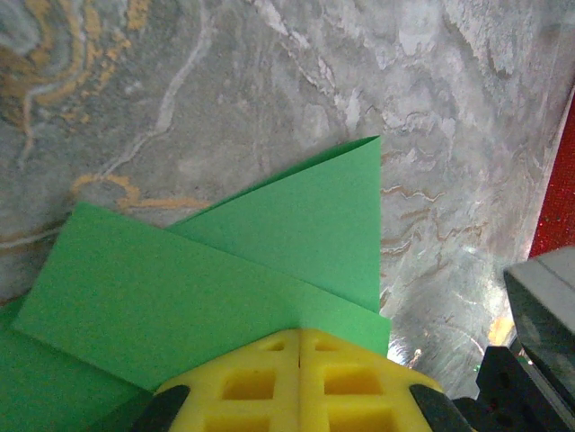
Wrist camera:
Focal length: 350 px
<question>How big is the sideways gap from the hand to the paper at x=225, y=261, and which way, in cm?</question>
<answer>Maybe 1.4 centimetres to the left.</answer>
